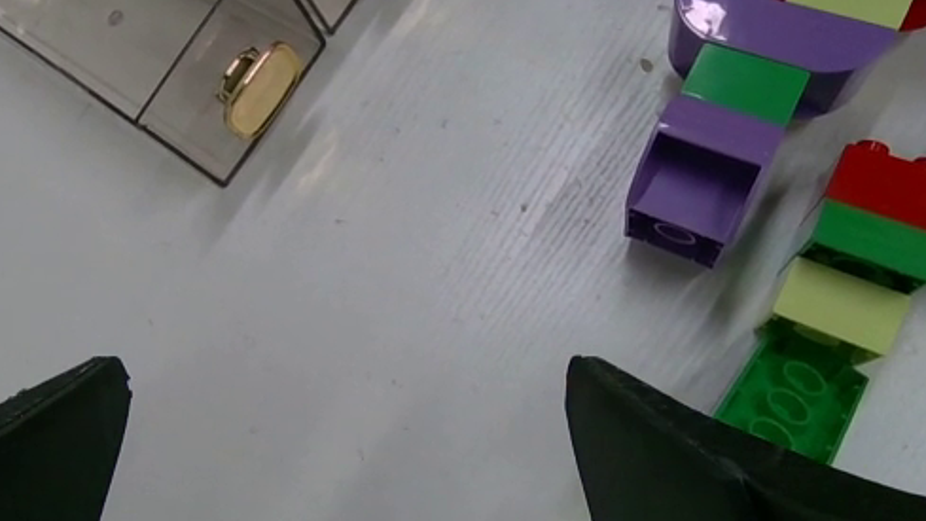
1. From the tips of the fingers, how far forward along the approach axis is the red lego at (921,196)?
Approx. 73 mm
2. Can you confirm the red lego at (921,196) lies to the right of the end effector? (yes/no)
Yes
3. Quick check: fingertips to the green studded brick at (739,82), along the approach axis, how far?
Approx. 105 mm
